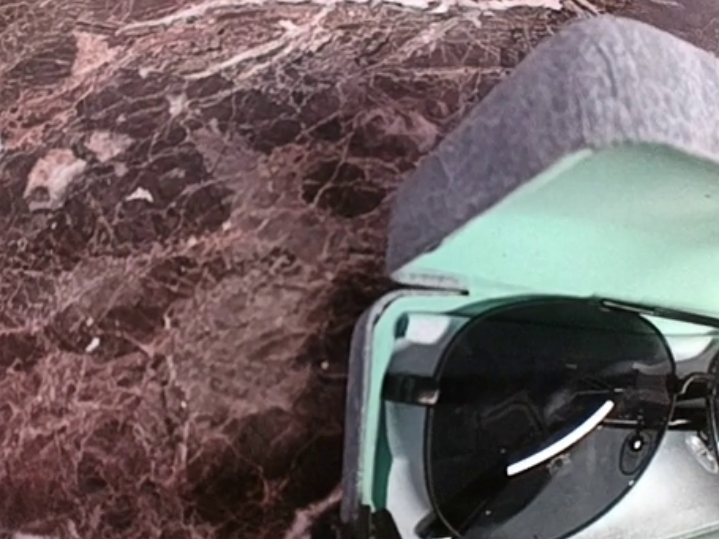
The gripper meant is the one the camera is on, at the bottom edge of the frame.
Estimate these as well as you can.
horizontal and vertical end effector correction for the case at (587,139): Right by 0.021 m / up by 0.077 m
